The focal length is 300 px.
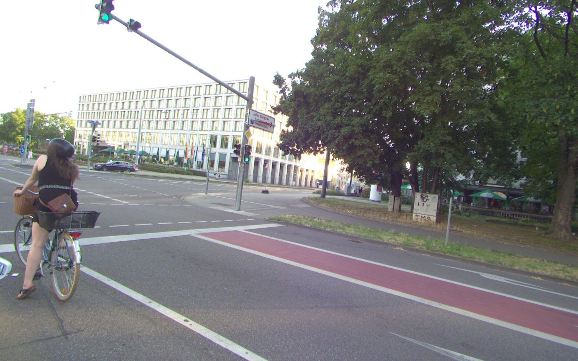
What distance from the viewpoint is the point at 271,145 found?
255 ft

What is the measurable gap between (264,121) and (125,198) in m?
7.44

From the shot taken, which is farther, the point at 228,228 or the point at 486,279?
the point at 228,228

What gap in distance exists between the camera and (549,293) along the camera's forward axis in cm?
641

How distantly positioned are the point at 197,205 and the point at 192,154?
57498 mm

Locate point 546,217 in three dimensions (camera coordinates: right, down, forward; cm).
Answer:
(2807, 301, 3259)

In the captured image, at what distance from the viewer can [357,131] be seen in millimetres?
13596

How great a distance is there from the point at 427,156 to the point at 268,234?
10.2m

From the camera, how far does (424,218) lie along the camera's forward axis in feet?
51.5

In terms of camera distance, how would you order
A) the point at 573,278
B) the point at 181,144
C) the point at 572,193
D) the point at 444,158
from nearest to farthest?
the point at 573,278, the point at 444,158, the point at 572,193, the point at 181,144

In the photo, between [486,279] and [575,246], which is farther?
[575,246]

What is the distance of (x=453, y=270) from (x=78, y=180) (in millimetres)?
8025

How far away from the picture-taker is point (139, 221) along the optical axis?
8499 millimetres

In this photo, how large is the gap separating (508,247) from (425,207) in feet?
14.0

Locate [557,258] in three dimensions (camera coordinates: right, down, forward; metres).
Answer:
(9.74, 2.44, 10.80)

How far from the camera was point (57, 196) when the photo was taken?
3222 millimetres

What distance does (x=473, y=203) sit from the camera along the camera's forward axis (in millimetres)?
43766

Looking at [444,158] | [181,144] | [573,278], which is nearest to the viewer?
[573,278]

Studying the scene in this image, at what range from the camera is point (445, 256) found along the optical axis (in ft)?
29.8

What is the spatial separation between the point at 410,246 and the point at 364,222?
528 centimetres

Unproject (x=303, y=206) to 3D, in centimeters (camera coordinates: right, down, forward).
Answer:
(90, 114, 2002)

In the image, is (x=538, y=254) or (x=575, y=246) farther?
(x=575, y=246)

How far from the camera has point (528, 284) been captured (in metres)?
7.03
